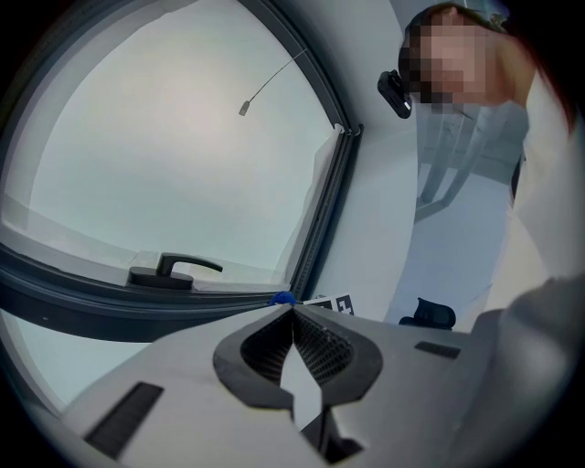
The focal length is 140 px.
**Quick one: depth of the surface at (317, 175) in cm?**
49 centimetres

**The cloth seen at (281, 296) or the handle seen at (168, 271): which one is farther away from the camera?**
the cloth

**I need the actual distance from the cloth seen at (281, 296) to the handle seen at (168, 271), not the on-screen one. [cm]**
26 centimetres

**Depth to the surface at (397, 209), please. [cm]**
40 centimetres

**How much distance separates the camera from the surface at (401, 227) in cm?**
38 centimetres

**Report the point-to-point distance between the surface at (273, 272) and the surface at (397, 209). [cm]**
47 centimetres

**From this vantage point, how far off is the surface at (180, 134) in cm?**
17 centimetres

